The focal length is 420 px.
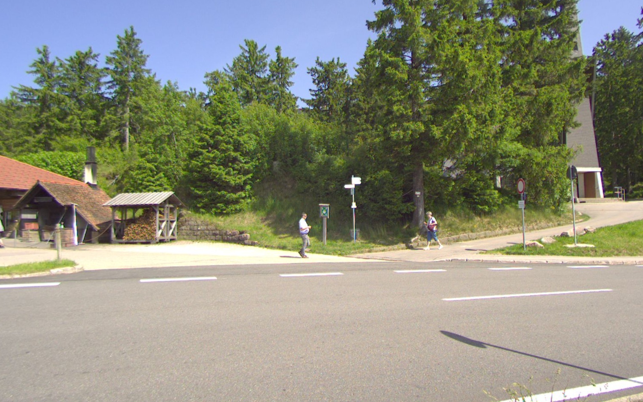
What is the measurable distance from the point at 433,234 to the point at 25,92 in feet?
203

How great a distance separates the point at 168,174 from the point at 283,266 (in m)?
20.9

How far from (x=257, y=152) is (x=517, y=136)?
1700 centimetres

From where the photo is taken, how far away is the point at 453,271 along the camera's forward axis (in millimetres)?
10234

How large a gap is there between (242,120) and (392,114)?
10.8m

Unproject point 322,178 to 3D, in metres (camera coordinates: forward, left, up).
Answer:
(26.61, -0.06, 1.35)

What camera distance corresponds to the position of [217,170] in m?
25.5

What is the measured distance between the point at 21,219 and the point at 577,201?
1659 inches

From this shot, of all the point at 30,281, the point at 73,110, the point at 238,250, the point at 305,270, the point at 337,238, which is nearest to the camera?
the point at 30,281

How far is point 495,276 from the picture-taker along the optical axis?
9.58 metres

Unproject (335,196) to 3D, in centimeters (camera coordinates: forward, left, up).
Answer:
(2555, -83, 27)

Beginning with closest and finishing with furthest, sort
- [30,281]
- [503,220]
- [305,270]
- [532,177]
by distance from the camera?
[30,281]
[305,270]
[503,220]
[532,177]

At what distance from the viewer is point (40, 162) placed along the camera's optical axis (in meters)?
37.5

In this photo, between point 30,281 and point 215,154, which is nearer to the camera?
point 30,281

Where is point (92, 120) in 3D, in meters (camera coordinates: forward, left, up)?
(60.29, 33.04, 11.18)

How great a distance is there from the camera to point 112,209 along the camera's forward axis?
27.5 metres

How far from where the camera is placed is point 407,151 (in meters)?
23.0

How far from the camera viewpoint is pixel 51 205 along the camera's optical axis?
25.6 metres

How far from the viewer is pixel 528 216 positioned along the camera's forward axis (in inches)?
966

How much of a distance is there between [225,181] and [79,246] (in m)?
8.76

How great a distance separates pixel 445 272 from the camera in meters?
10.1

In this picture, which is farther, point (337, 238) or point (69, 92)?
point (69, 92)

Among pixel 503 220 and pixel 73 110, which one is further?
pixel 73 110
